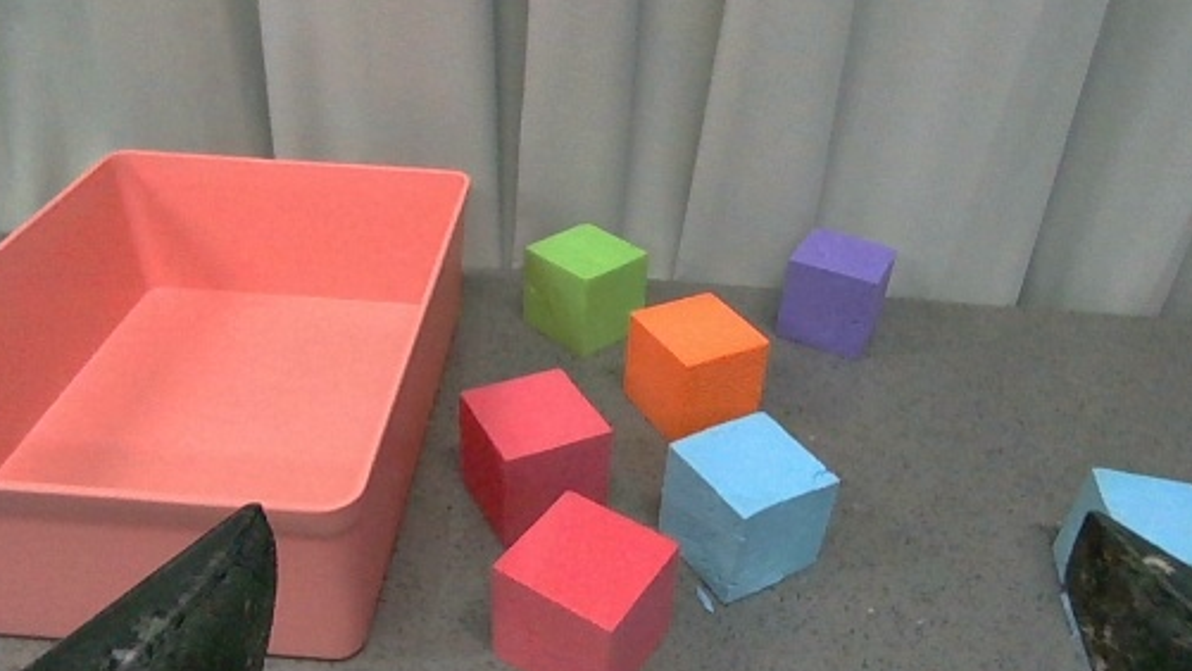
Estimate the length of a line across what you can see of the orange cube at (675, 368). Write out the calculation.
Actual span ≈ 9.3 cm
Opposite edges: (623, 382), (766, 346)
Span in the image = √((766 - 623)² + (382 - 346)²) = 147 px
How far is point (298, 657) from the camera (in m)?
0.423
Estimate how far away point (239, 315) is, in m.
0.656
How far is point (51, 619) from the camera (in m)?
0.412
